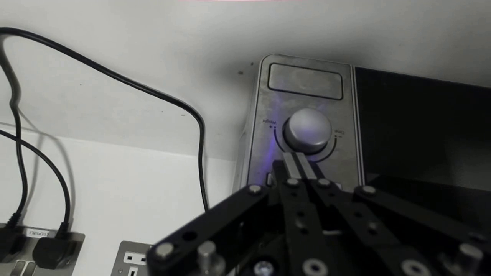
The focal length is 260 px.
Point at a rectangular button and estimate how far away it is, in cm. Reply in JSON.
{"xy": [297, 79], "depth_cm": 20.9}
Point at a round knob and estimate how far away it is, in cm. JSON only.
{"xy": [307, 130], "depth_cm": 17.8}
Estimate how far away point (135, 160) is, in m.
0.487
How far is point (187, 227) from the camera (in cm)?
9.5
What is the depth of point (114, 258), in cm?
42.0
